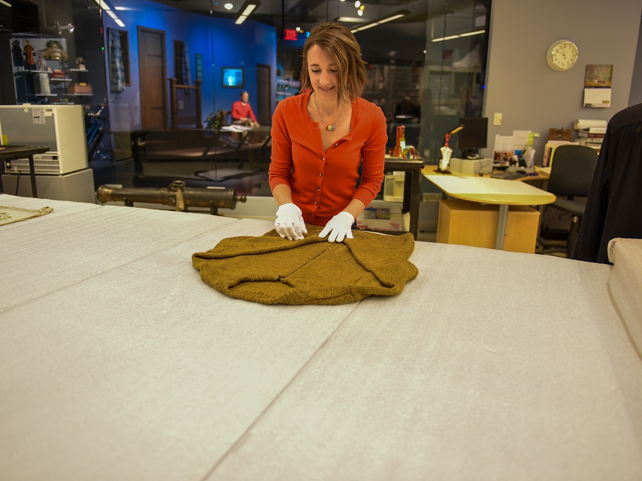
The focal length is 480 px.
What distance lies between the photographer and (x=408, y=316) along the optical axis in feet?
3.52

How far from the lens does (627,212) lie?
5.37ft

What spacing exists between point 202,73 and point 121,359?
4694mm

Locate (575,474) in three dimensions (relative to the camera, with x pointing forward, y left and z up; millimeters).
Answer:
(636, -333, -306)

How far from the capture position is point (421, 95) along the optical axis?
4.97 m

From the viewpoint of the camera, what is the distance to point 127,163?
5304mm

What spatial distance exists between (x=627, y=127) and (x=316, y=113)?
111cm

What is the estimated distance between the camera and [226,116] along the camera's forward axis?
17.0 feet

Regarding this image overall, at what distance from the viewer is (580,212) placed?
368 centimetres

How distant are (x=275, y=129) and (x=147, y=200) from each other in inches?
91.7

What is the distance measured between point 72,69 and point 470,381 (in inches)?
208

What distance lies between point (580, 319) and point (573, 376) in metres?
0.26

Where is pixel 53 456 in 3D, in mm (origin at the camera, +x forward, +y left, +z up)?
(637, 360, -290)

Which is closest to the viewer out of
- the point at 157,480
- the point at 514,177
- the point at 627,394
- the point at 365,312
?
the point at 157,480

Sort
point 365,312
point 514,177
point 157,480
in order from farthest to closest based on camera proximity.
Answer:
point 514,177
point 365,312
point 157,480

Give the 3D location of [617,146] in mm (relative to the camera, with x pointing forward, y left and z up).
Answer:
(1712, -1040, 331)

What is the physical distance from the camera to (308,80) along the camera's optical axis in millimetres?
1922

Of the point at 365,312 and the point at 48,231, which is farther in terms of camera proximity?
the point at 48,231

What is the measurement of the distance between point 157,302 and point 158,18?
4.73 meters

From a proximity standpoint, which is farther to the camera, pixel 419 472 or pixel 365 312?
pixel 365 312

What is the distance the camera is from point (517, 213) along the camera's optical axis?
3338mm

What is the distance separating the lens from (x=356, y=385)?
2.64ft

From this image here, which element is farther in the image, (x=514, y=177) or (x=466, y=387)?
(x=514, y=177)
